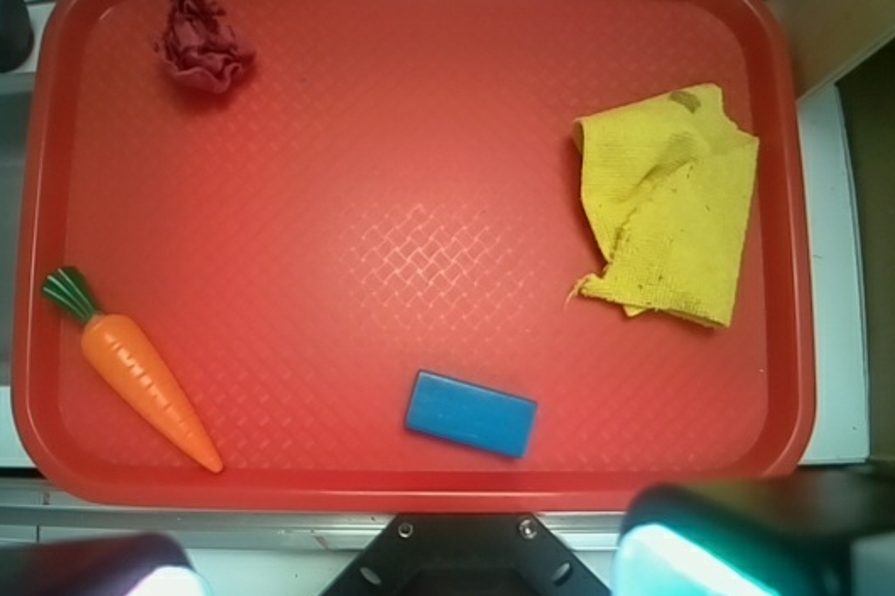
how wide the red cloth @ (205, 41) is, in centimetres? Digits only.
4
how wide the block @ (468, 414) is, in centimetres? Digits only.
3
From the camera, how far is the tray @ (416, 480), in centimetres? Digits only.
27
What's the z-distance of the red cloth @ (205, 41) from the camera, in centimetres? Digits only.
26
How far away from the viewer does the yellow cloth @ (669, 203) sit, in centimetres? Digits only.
27
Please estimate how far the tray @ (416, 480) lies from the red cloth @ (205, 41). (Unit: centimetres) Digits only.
24
